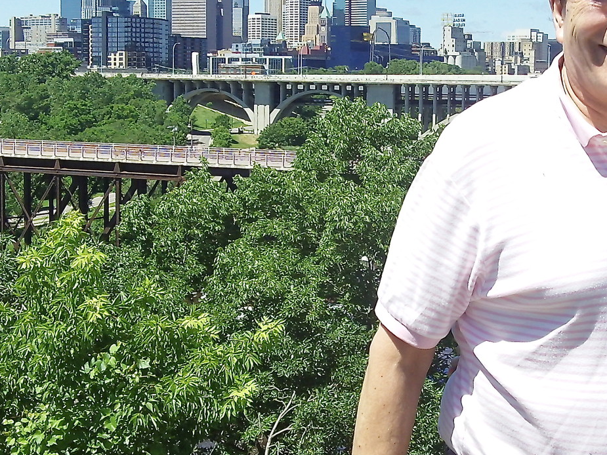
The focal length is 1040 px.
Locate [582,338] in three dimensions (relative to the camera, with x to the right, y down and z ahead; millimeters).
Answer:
(599, 240, 2200)

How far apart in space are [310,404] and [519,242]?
911 cm

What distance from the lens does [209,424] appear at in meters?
9.22

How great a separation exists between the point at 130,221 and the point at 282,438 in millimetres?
7013

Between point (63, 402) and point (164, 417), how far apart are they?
81 cm

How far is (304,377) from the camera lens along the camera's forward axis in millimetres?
12322

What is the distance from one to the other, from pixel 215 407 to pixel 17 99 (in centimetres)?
5355

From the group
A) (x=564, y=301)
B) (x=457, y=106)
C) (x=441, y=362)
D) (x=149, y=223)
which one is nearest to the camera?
(x=564, y=301)

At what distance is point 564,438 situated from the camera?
2.24 meters

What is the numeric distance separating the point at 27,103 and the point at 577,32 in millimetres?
59843

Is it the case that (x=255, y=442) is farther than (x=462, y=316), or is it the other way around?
(x=255, y=442)

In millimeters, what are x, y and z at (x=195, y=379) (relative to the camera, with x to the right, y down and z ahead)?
(-830, 1187, 8295)

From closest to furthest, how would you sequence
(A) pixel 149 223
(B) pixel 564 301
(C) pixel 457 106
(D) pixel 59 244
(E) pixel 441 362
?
(B) pixel 564 301 → (D) pixel 59 244 → (E) pixel 441 362 → (A) pixel 149 223 → (C) pixel 457 106

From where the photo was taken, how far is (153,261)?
16.2 m

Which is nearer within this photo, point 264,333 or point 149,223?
point 264,333

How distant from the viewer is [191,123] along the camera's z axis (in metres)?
70.9

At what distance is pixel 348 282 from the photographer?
40.6ft

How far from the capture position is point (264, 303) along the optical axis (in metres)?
12.8

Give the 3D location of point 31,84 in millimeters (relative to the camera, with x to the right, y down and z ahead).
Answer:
(-16309, -8630, 64475)

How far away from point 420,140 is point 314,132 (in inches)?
80.1

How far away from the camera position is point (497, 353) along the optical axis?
2.29 metres

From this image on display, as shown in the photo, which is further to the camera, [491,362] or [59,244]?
[59,244]

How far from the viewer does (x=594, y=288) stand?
216 centimetres
